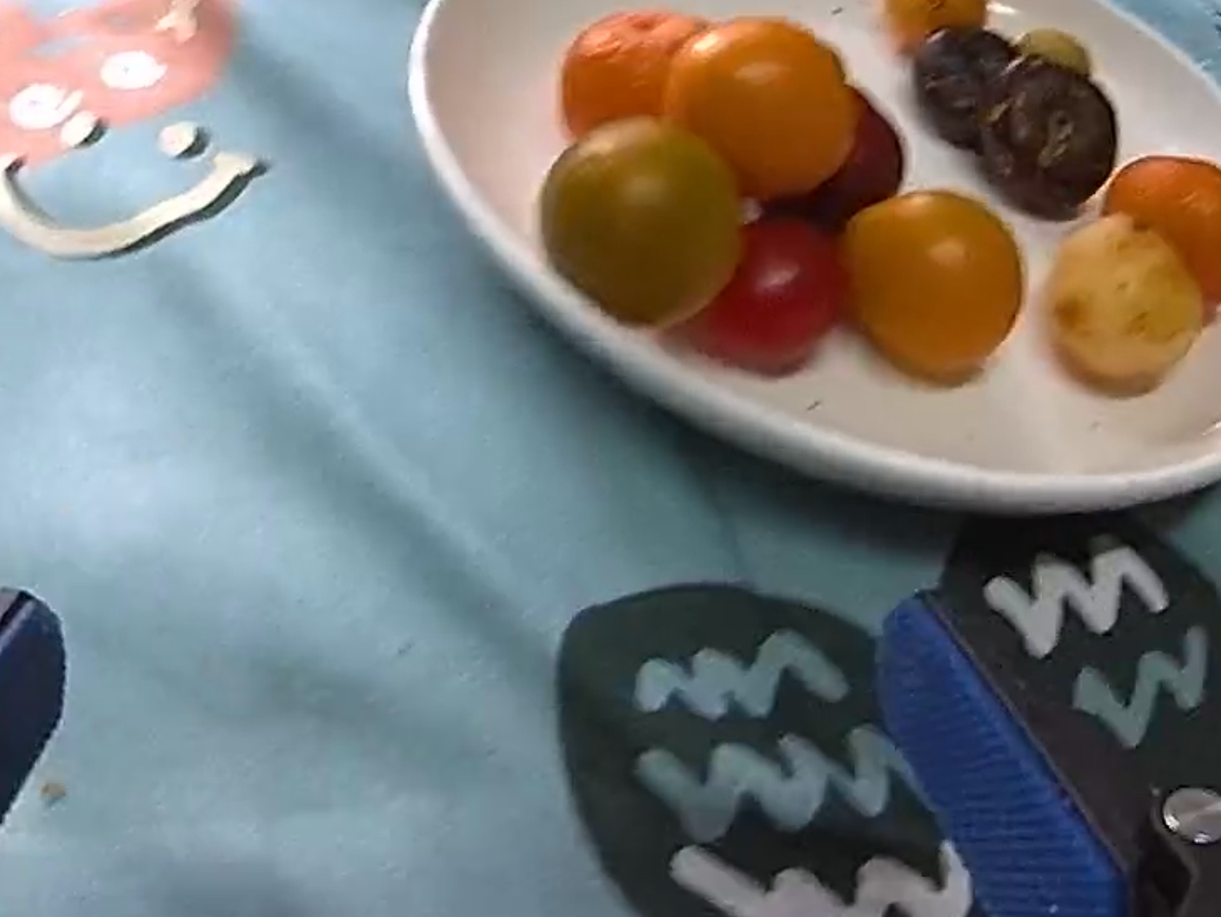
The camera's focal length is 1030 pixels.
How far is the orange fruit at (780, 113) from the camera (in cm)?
20.7
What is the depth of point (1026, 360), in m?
0.215
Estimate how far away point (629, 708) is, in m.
0.160
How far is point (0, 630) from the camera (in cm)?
9.8
